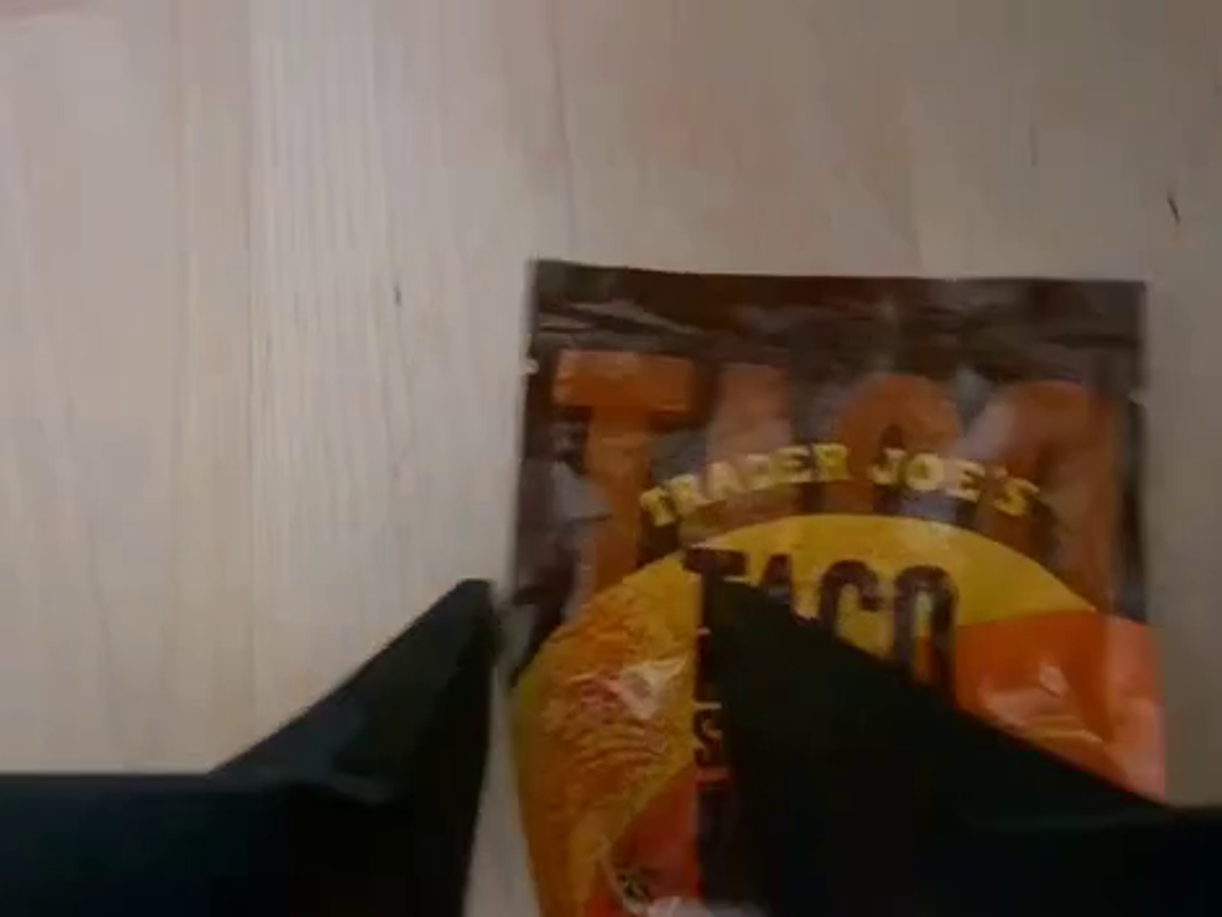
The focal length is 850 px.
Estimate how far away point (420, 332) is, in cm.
10.7
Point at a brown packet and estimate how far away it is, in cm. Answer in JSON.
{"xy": [848, 441], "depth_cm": 9.5}
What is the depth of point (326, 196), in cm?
11.0
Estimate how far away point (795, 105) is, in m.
0.11
